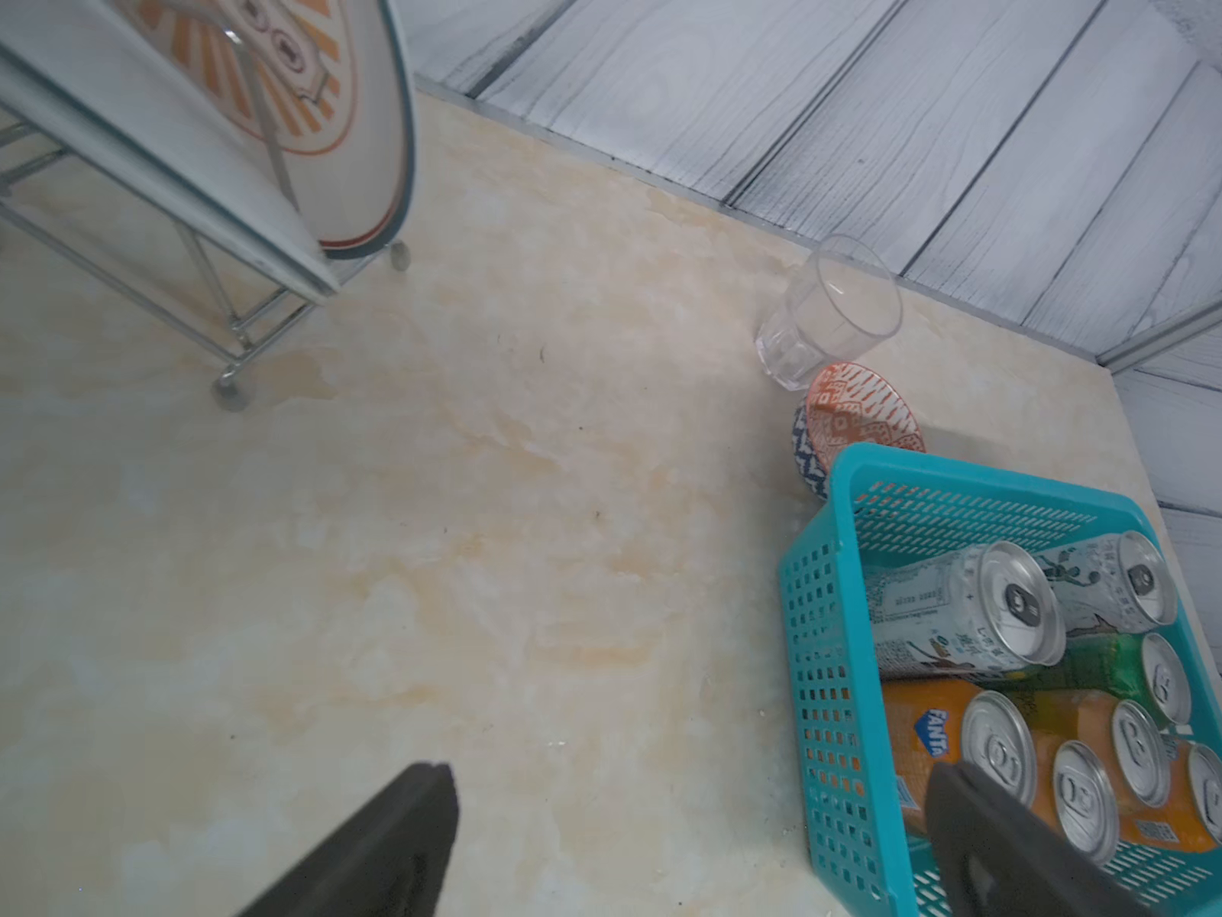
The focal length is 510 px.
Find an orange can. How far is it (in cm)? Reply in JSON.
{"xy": [1195, 823], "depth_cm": 30.4}
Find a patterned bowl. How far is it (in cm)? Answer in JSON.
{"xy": [854, 409], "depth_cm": 41.4}
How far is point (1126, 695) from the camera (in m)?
0.326
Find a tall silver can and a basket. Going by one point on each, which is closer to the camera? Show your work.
Tall silver can: pixel (966, 616), depth ≈ 24.0 cm
Basket: pixel (910, 504), depth ≈ 34.1 cm
Comparison: 24.0 < 34.1
Closer to the camera: tall silver can
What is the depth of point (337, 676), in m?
0.236
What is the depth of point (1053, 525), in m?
0.407
